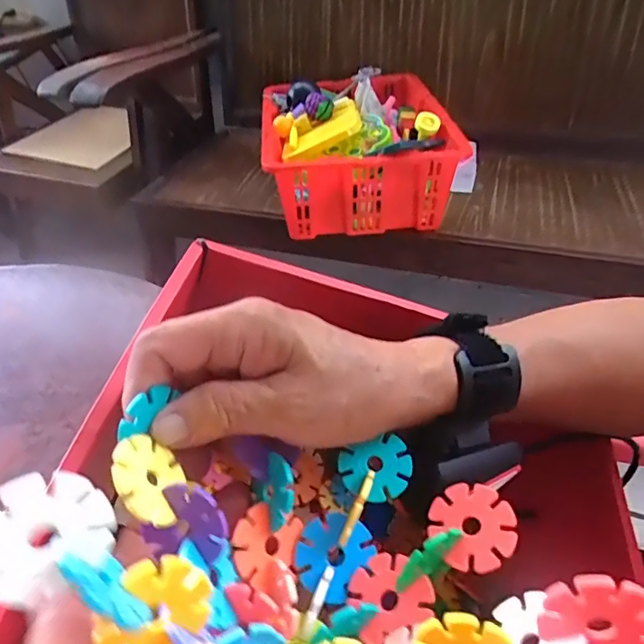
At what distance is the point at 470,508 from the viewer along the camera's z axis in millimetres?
199

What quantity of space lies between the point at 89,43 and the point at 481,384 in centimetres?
155.5

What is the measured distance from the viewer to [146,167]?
3.800ft

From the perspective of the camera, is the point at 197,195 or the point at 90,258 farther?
the point at 90,258

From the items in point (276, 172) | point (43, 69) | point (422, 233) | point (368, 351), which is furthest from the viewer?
point (43, 69)

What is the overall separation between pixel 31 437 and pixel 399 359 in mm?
393

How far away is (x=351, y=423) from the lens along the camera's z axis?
20.6 cm

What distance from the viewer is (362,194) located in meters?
0.85

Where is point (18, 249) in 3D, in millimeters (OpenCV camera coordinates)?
(-892, -213, 1501)

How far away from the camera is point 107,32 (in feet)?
4.36

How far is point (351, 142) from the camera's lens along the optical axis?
0.89m

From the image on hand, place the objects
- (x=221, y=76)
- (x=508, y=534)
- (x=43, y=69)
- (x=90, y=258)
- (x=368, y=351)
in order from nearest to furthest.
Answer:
(x=508, y=534), (x=368, y=351), (x=221, y=76), (x=90, y=258), (x=43, y=69)

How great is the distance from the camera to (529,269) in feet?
2.81

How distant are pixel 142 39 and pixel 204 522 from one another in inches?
56.25

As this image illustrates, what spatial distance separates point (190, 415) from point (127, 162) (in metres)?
1.11

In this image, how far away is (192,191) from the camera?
1101mm

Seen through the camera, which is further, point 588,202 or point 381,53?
point 381,53

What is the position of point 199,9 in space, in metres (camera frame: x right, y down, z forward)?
(-0.296, -0.756, 1.235)

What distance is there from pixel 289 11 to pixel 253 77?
0.544 feet

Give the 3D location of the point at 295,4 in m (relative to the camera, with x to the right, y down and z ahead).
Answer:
(-0.058, -0.695, 1.117)

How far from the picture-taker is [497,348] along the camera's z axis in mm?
239

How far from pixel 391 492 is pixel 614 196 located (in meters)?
0.93

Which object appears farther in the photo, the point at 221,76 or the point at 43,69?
the point at 43,69
